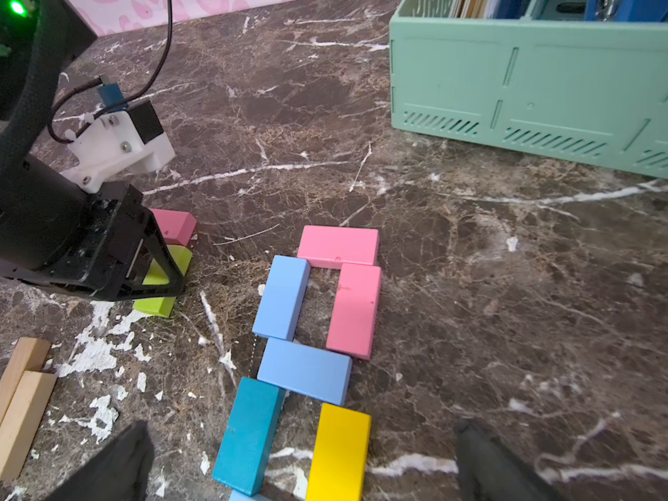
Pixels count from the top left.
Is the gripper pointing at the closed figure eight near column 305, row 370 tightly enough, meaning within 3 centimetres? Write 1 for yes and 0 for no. 0
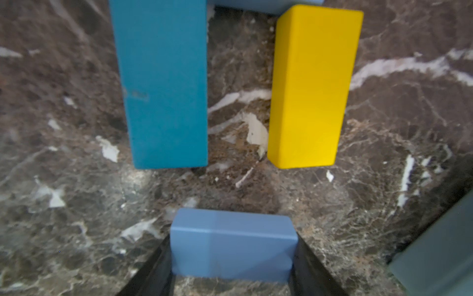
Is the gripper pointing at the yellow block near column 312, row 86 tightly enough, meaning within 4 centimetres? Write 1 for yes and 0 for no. 0
